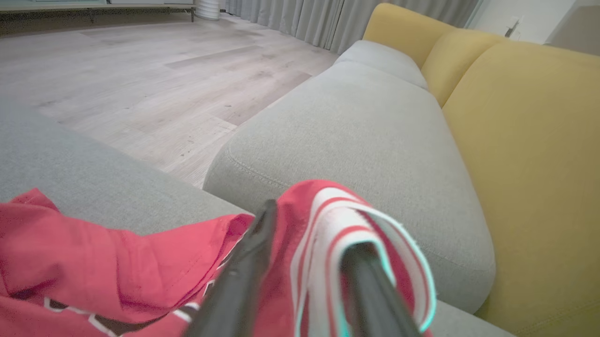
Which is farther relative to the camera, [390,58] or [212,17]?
[212,17]

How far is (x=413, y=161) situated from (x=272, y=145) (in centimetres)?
30.7

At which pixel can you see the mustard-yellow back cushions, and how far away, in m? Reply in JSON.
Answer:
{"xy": [539, 164], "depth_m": 0.439}

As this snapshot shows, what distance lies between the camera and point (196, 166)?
0.838 metres

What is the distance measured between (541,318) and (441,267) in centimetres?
17.1

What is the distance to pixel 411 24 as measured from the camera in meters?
2.004

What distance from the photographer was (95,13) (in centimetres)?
179.4

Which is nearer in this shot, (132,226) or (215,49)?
(132,226)

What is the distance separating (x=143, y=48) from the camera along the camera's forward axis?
4.967ft

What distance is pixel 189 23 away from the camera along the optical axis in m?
2.287

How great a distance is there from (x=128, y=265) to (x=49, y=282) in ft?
0.137

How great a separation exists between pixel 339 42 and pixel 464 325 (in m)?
3.429

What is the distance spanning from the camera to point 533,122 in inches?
19.79

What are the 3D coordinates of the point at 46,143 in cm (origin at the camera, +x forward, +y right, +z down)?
(27.5, -31.9, -5.5)

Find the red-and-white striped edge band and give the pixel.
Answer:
[394,243]

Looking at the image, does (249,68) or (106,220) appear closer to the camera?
(106,220)

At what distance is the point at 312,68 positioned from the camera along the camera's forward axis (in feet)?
7.211

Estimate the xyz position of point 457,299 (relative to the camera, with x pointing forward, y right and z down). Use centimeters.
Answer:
(36.9, 25.7, 18.4)

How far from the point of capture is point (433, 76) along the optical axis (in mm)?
1483
